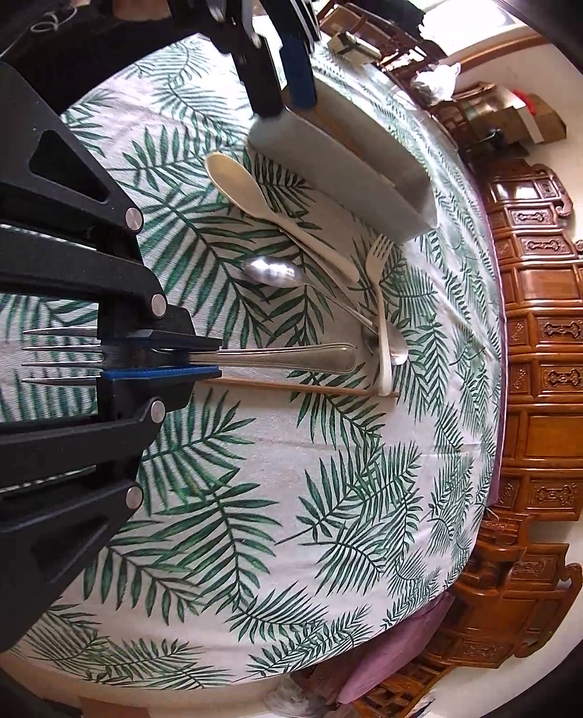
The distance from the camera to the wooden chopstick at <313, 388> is 19.1cm.
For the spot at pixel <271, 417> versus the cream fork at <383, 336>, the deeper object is the cream fork at <383, 336>.
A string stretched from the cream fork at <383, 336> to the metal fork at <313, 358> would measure 9.6cm.
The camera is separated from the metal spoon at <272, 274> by 17.3cm.
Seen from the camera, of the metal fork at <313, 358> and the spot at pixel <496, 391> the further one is the spot at pixel <496, 391>.
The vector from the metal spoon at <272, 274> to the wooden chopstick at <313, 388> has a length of 8.2cm.
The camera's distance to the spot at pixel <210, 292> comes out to 16.4cm.
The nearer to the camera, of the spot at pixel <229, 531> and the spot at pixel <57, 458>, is the spot at pixel <57, 458>.
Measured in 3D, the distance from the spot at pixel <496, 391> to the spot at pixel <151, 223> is 62.3cm.
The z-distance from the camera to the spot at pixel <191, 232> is 15.9cm.
